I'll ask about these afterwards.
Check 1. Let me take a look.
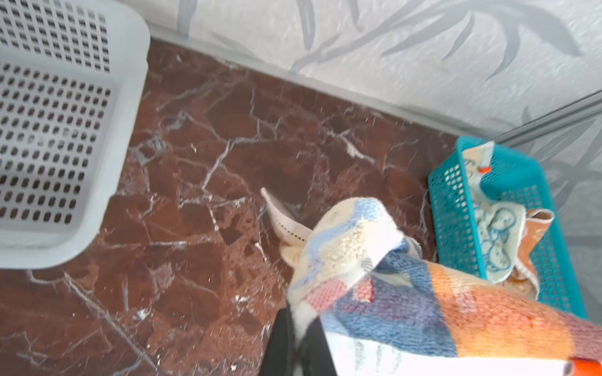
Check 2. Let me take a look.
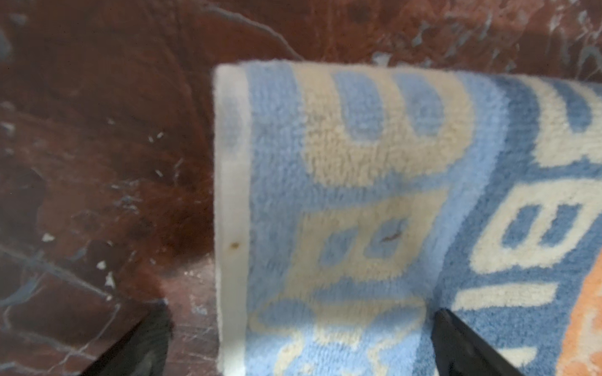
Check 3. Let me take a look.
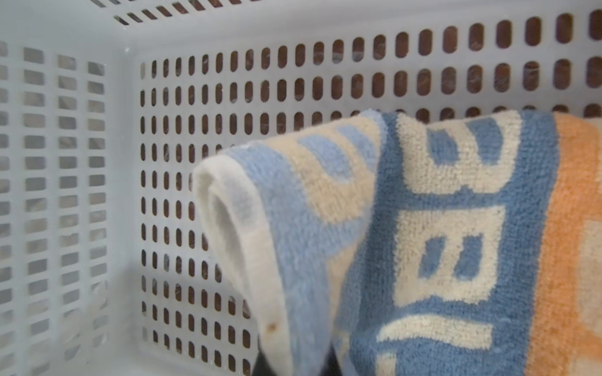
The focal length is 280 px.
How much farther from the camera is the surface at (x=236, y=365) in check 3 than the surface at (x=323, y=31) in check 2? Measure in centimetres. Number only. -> 9.3
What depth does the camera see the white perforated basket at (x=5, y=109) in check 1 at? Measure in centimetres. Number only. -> 31.8
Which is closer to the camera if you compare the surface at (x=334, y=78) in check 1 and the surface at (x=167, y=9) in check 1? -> surface at (x=167, y=9) in check 1
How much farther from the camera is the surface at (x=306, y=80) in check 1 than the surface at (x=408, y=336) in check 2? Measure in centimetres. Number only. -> 44.4
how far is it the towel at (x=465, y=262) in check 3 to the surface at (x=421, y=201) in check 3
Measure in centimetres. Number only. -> 2.4
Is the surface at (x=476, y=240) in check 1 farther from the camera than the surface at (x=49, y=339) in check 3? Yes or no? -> Yes
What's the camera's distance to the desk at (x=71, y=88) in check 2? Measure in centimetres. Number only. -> 6.8
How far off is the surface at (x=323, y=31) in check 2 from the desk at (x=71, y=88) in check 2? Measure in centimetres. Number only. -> 6.6
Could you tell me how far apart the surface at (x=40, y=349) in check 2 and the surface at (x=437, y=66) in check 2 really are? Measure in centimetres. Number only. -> 15.1
